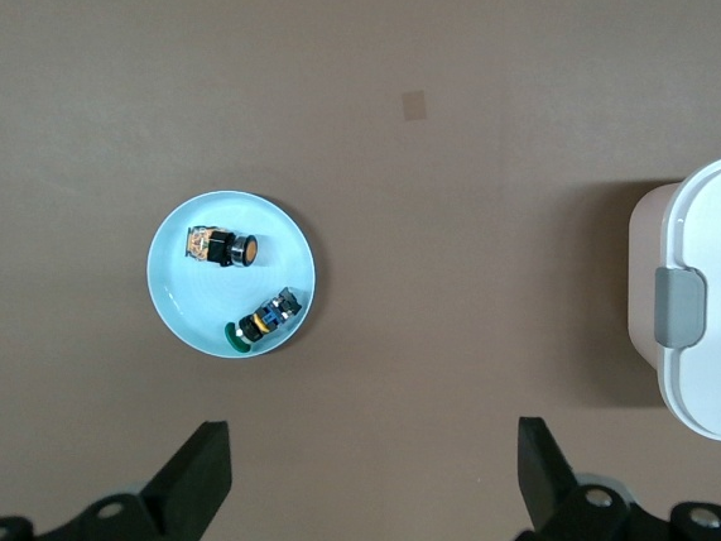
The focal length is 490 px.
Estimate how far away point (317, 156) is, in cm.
53.3
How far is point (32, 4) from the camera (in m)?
0.524
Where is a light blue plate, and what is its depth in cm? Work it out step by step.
Pixel: (197, 297)
Endpoints: (171, 214), (291, 334)
Apparent size = √((291 − 171)² + (334 − 214)²) = 170 px
Real size ≈ 18.5 cm
Depth = focal length × real size ÷ apparent size = 490 × 18.5 ÷ 170 = 53.3 cm
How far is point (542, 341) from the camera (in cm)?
54.9
